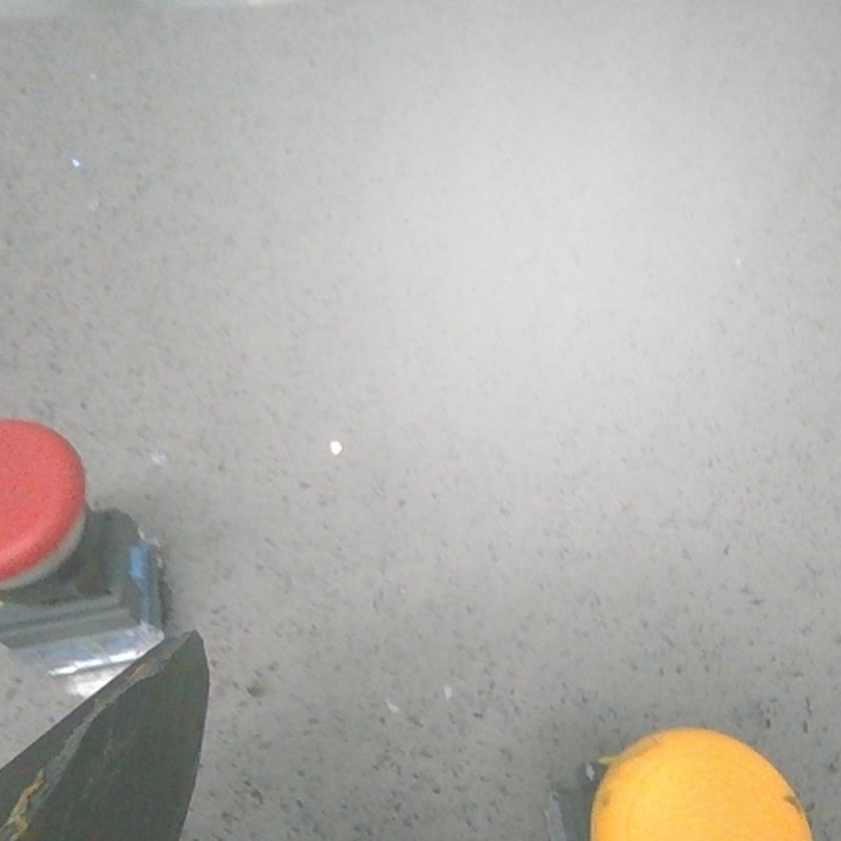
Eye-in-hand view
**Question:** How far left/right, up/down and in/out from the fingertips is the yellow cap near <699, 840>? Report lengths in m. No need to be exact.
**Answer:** 0.03 to the right / 0.04 down / 0.00 back

